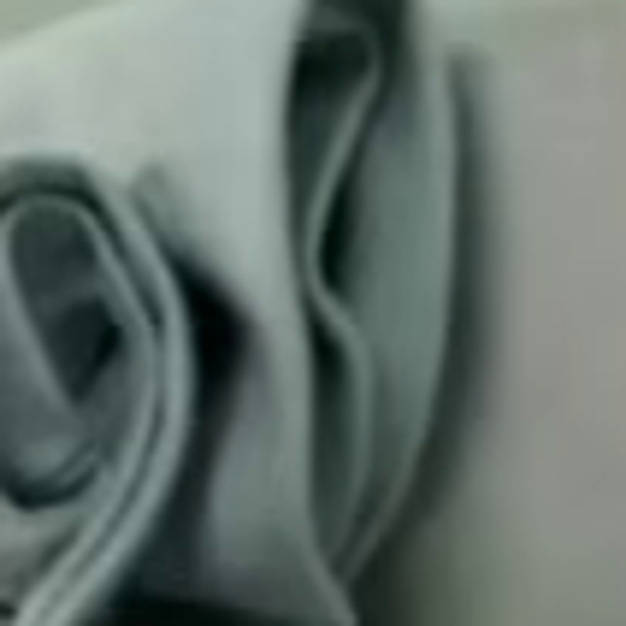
Distance of the surface at 357,2 from camera < 260 millimetres? Answer in JSON. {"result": true}
Which has the larger distance to the camera, the surface at 493,581 or the surface at 611,56? Answer in JSON. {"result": "surface at 493,581"}
depth from camera for the surface at 375,144
In mm, please. A rough figure will do. Answer in JSON. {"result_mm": 116}
